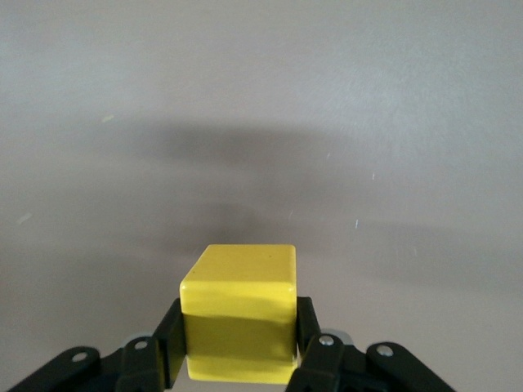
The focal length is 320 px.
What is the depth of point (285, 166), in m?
0.28
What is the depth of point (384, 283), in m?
0.29
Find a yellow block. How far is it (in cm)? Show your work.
Position in the image: (239, 290)
Edges: (183, 314), (296, 314)
Span in pixels = 296 - 183 = 113 px
Physical span ≈ 5.0 cm
Distance from the camera = focal length * physical span / span in pixels = 320 * 5.0 / 113 = 14.2 cm
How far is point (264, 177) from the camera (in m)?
0.28
